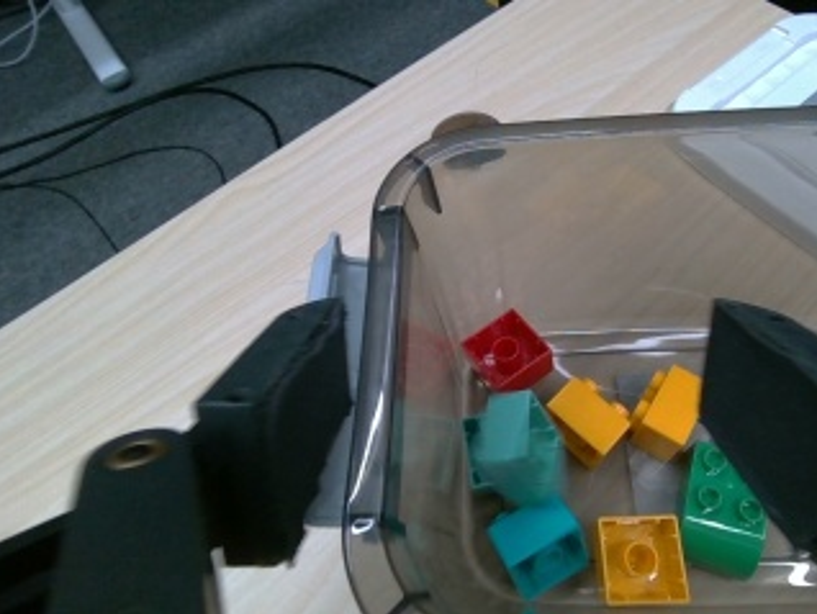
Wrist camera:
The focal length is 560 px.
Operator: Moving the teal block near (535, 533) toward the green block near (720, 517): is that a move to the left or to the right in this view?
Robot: Right
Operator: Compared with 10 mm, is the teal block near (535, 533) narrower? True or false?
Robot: False
